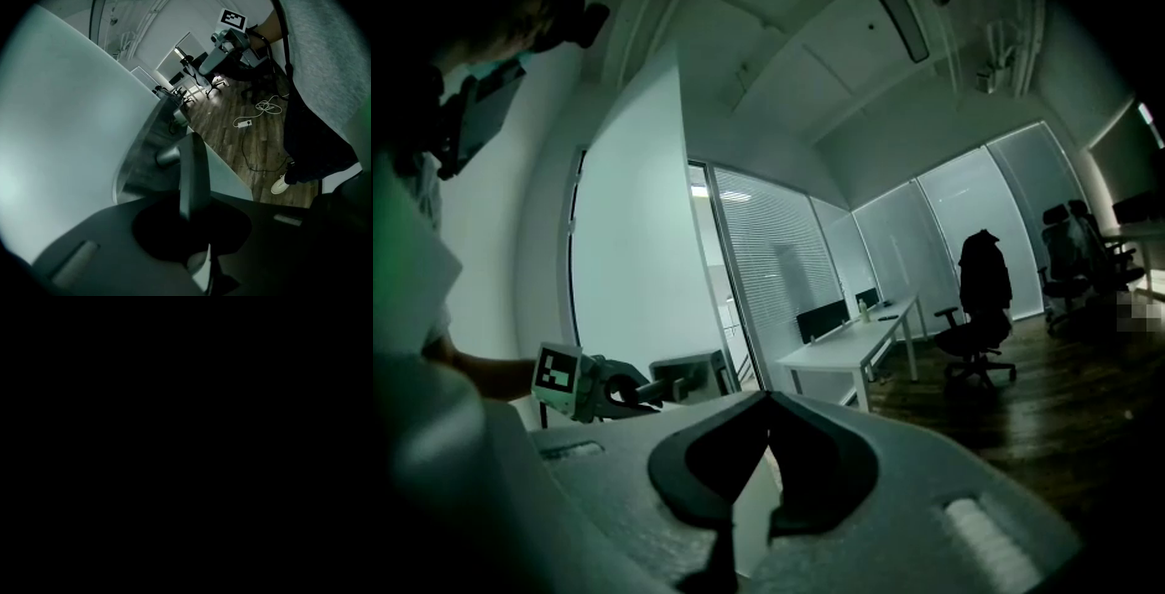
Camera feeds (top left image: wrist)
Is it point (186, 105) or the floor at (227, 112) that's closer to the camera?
floor at (227, 112)

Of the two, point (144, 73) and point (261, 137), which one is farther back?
point (144, 73)

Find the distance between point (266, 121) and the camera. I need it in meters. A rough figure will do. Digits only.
0.9

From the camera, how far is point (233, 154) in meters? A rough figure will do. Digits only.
1.1

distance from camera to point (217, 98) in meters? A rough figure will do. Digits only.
2.0

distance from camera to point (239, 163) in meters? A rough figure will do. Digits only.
0.9

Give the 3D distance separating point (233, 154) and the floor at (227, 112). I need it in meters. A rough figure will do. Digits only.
0.9

